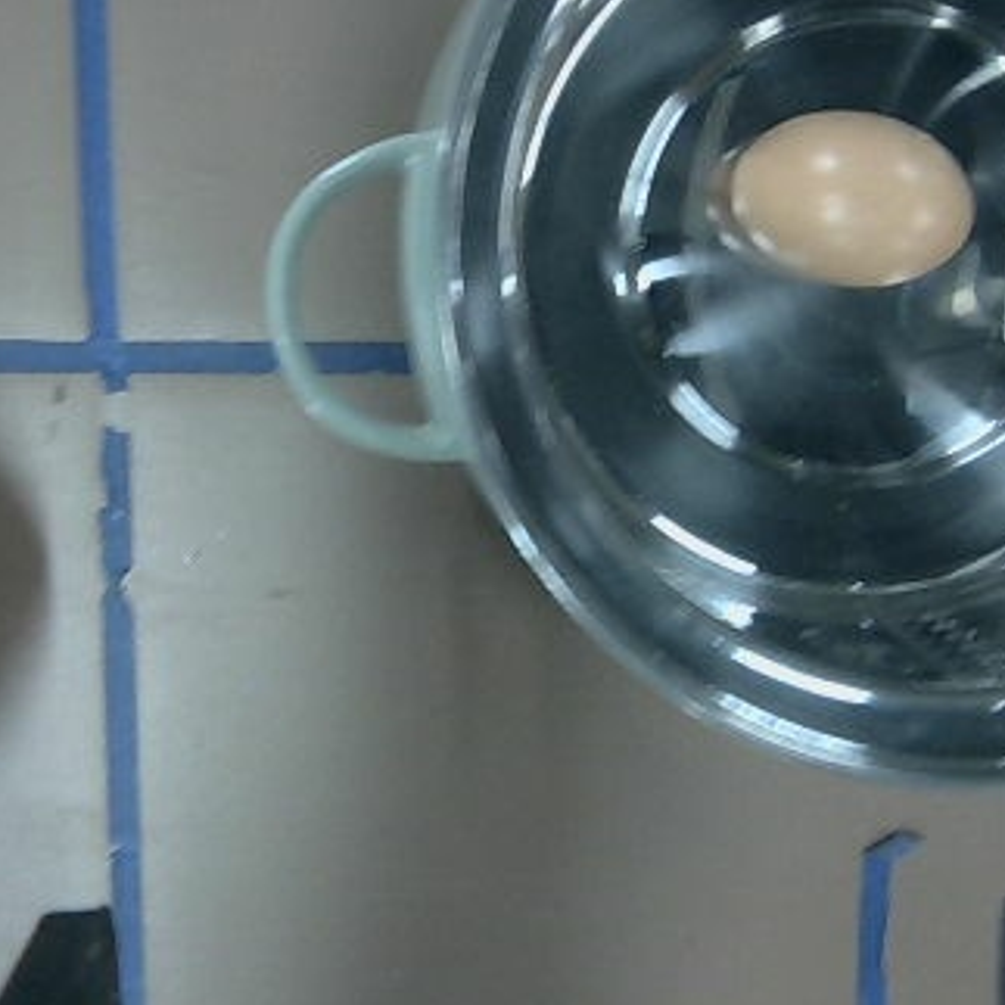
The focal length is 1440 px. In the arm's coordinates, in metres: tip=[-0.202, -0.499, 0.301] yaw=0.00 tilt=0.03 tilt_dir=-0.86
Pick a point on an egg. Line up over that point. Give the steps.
Egg: pixel (854, 200)
Going straight down, the gripper lands at: (457, 481)
Error right in the image: about 0.110 m
Error up in the image: about 0.086 m
Image right, in the arm's axes = (cos(yaw), sin(yaw)) = (cos(0.00), sin(0.00)) = (1.000, 0.000)
Image up, in the arm's axes = (-sin(yaw), cos(yaw)) = (0.000, 1.000)
Move = error right * image right + error up * image up = 0.110 * (1.000, 0.000) + 0.086 * (0.000, 1.000) = (0.110, 0.086) m
Goal = tip + move = (-0.202, -0.499) + (0.110, 0.086) = (-0.092, -0.413) m
Length of the move = sqrt(0.110^2 + 0.086^2) = 0.140 m
Lined up to begin with (within 0.02 m)? 0.140 >= 0.02, so no
